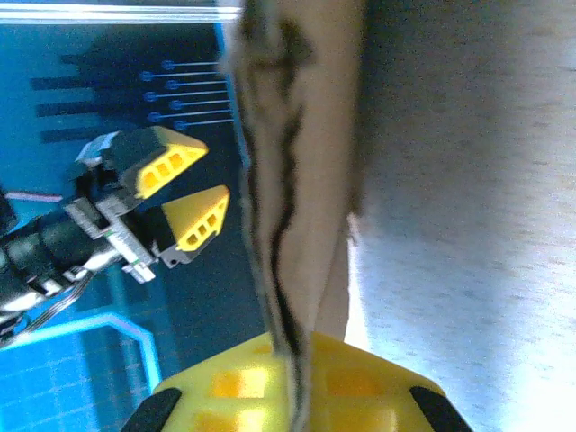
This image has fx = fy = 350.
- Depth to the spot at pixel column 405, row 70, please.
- Around 20.2cm.
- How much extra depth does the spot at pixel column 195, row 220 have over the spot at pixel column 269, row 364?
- The spot at pixel column 195, row 220 is 21.5cm farther back.
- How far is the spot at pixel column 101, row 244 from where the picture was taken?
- Roughly 24.9cm.
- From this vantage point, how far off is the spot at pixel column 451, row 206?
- 18.9cm.
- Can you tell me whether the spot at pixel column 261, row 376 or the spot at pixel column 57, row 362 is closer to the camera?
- The spot at pixel column 261, row 376, I think.
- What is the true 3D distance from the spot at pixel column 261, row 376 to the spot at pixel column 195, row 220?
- Straight line: 23.0cm.
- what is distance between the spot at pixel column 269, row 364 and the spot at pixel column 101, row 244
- Just about 21.9cm.
